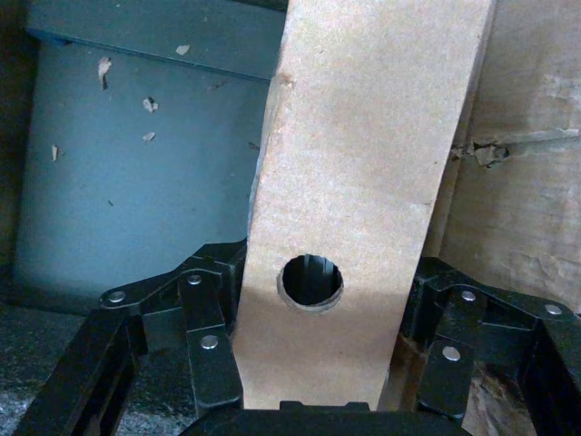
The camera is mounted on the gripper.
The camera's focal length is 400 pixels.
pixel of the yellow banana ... can't see any yellow banana
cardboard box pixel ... [366, 181]
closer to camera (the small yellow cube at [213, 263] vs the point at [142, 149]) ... small yellow cube not visible
